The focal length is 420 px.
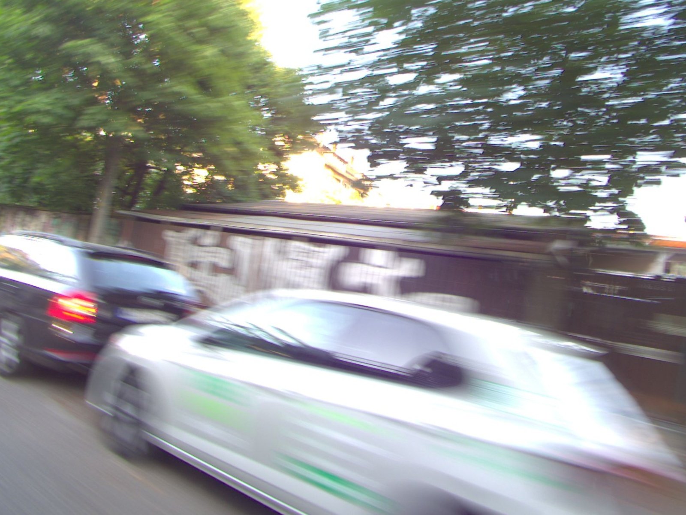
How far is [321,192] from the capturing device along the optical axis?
165ft

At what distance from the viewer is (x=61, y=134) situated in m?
11.0

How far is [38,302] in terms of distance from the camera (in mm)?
4242

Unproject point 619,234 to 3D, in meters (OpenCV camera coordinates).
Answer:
(4.32, -0.35, 6.43)

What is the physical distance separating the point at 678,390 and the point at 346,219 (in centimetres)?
679

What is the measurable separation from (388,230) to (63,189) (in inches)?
363

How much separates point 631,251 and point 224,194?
11695mm

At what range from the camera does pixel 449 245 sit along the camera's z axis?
6.54 meters

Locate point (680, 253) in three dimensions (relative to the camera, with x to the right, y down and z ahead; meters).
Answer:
(19.78, -0.22, 23.93)

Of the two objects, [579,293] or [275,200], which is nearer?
[579,293]

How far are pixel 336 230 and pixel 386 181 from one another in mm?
2933

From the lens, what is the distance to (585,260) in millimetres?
12927

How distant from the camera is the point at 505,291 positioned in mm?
6129

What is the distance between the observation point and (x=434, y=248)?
246 inches

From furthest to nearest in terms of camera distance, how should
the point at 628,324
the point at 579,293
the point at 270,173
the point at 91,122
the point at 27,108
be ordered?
the point at 270,173, the point at 91,122, the point at 27,108, the point at 579,293, the point at 628,324

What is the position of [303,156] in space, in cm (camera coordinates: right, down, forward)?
(-35, -86, 383)

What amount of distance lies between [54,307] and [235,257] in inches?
202

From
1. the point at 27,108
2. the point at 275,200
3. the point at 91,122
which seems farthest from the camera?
the point at 275,200

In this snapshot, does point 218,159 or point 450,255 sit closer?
point 450,255

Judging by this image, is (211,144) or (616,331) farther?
(211,144)

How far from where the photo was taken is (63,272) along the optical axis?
15.3 ft

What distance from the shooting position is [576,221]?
6563 mm

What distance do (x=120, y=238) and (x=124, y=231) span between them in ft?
0.94
